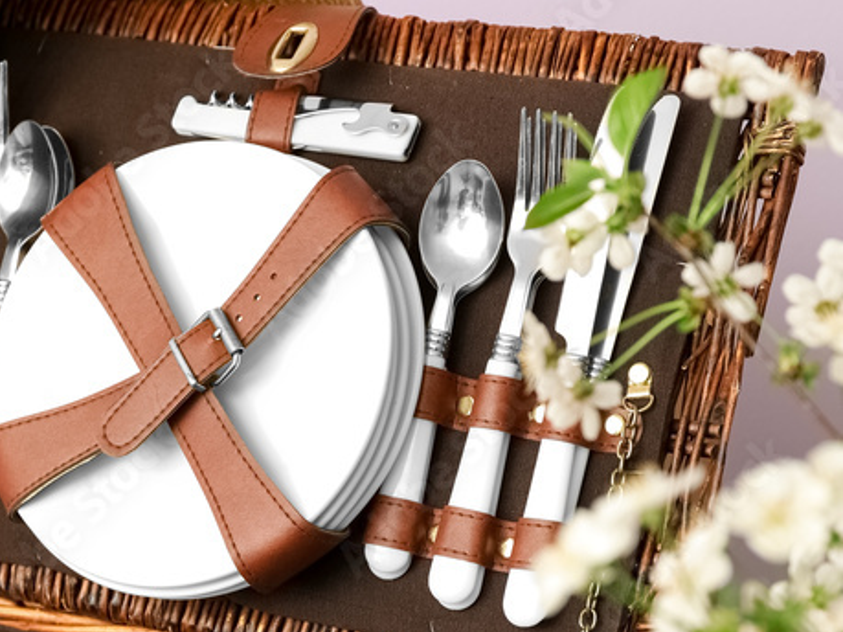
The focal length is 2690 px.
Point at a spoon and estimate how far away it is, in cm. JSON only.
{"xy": [450, 276], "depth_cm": 103.0}
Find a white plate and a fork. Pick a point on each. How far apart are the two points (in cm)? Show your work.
White plate: pixel (274, 394), depth ≈ 103.5 cm
Fork: pixel (505, 348), depth ≈ 101.5 cm
Offset across the image ≈ 8.9 cm
Depth offset = 103.5 − 101.5 = 2.0 cm
Distance = √(offset across the image² + depth offset²) = √(8.9² + 2.0²) = 9.1 cm
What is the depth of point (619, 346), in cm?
100.1
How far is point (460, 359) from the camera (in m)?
1.036
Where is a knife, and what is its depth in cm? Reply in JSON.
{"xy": [588, 348], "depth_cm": 99.0}
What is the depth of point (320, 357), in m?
1.027
